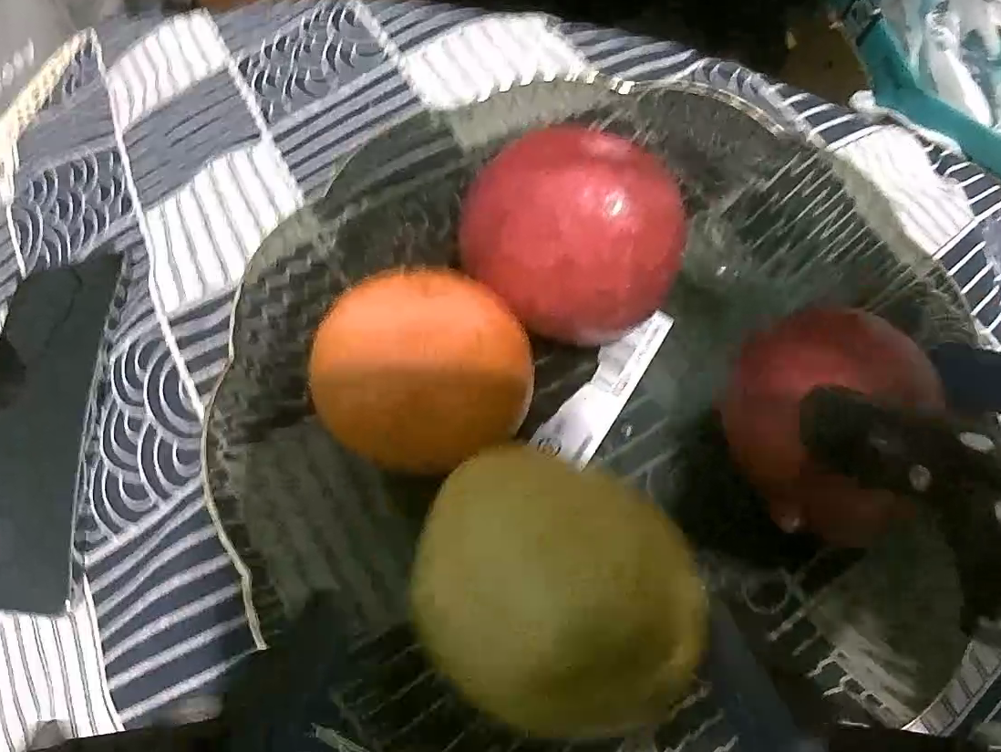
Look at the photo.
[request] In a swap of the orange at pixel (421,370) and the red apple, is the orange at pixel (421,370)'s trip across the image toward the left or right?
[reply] Right.
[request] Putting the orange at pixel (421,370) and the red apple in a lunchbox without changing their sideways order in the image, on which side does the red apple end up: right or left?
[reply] Right.
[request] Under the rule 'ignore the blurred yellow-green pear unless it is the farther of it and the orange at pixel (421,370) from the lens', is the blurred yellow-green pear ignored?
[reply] Yes.
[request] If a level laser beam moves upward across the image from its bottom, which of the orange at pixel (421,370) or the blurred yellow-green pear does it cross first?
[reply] The blurred yellow-green pear.
